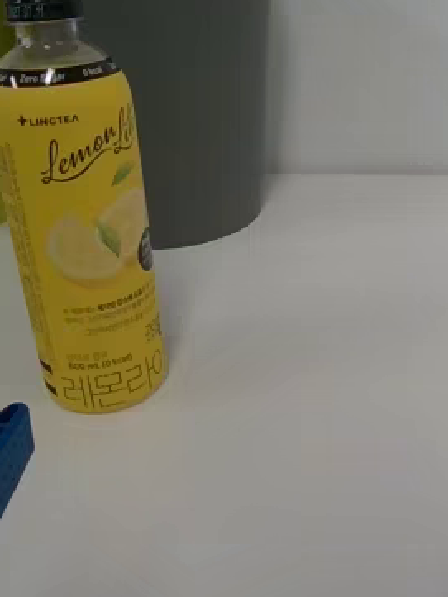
Please compare point (x=14, y=227) and point (x=306, y=288) and say which is nearer to the camera. point (x=14, y=227)
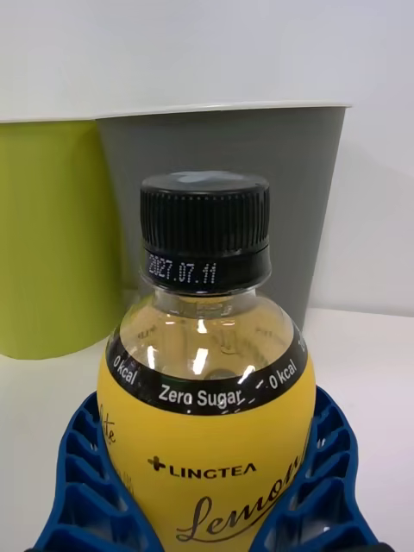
Please compare point (x=51, y=191) and point (x=240, y=65) and say which is nearer to the camera. point (x=51, y=191)
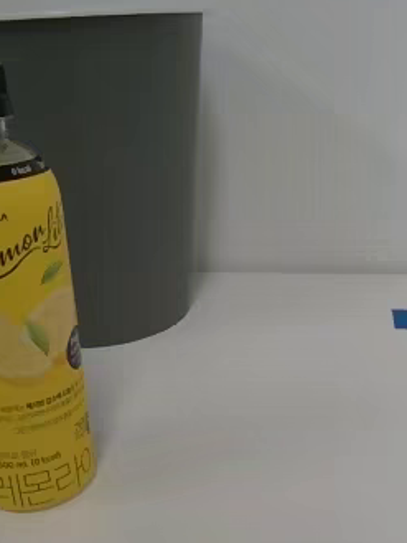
Please compare point (x=215, y=152) and point (x=213, y=514) and say which is nearer to the camera. point (x=213, y=514)
